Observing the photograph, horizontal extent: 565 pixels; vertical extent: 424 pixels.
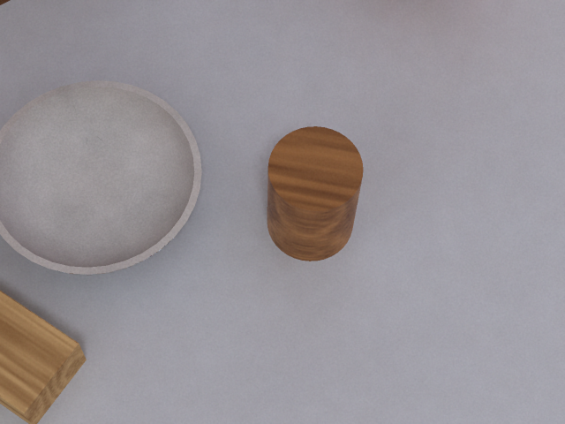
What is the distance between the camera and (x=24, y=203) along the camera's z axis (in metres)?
0.461

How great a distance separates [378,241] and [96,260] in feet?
0.383

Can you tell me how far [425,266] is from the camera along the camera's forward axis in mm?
461

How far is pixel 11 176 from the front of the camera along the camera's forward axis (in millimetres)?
461

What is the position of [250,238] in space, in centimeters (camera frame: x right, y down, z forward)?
(-1.4, 1.1, 46.5)

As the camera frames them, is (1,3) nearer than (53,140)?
No

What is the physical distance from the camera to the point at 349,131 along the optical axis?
19.20 inches

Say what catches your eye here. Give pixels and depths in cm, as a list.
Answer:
- bowl (95, 177): 47.1 cm

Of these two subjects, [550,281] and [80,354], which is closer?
[80,354]

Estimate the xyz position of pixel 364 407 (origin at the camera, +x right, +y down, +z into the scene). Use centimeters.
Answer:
(3.2, 7.7, 43.5)

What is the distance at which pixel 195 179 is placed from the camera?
0.451 meters

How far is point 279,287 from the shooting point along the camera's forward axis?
1.495 ft

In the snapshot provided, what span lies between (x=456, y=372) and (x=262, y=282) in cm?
8.6

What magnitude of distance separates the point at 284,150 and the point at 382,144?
0.237 feet

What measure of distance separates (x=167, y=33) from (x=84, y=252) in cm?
11.5

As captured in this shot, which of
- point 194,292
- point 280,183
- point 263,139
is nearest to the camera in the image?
point 280,183

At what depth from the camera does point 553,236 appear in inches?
18.43

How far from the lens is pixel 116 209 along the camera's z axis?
46.5 cm
